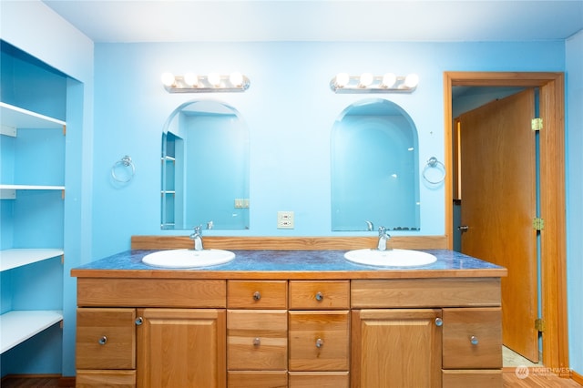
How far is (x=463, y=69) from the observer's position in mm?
1690

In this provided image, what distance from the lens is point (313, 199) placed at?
1665 millimetres

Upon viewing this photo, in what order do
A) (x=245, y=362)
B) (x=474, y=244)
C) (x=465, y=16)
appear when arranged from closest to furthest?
(x=245, y=362) < (x=465, y=16) < (x=474, y=244)

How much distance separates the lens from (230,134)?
5.58 ft

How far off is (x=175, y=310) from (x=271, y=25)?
157 cm

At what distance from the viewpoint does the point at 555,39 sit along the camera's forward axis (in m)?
1.70

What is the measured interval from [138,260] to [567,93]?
2736mm

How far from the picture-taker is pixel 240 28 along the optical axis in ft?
5.10

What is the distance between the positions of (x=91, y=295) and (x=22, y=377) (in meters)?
1.10

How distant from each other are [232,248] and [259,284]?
1.66ft

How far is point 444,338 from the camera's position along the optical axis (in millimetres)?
1181

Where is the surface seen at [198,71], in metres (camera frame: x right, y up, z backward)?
(-0.59, 0.78, -1.69)

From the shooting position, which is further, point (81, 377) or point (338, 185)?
point (338, 185)

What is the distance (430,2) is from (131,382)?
90.8 inches

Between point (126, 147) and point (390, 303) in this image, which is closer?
point (390, 303)

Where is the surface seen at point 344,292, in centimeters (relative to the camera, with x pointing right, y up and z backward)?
(23, -44, -117)

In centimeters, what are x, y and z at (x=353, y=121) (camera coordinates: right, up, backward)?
(40, 46, -171)

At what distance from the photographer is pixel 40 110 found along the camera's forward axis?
1.68m

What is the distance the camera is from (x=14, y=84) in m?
1.68

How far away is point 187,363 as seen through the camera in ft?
3.87

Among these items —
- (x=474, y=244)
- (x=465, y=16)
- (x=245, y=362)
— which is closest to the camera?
(x=245, y=362)

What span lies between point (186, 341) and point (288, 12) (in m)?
1.70
